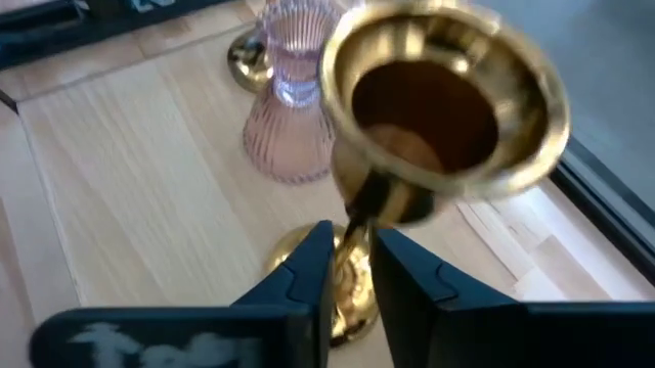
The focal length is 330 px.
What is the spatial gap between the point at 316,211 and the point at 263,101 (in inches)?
2.80

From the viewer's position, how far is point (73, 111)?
0.218 m

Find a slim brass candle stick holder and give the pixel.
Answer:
[445, 102]

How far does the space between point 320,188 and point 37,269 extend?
0.296 metres

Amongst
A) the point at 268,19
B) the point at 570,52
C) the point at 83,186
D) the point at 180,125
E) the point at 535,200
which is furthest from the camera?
the point at 570,52

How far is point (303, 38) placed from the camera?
5.49 inches

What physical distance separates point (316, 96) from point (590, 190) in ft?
1.262

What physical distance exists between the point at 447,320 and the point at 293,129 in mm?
141

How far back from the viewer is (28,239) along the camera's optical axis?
1.046 feet

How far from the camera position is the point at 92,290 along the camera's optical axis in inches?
6.78

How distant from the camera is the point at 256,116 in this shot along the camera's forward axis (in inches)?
7.68

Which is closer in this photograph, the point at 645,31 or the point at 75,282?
the point at 75,282

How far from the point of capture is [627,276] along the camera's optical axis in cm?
35.9

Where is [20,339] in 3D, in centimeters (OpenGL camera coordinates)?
(-26.3, -13.6, -28.5)

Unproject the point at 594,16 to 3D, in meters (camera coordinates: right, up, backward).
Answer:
(1.672, 1.038, -2.045)

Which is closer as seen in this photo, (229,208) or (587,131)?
(229,208)

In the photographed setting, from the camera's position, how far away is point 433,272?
0.071 m

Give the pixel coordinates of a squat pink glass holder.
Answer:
[292,102]

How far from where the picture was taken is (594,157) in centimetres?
156.4
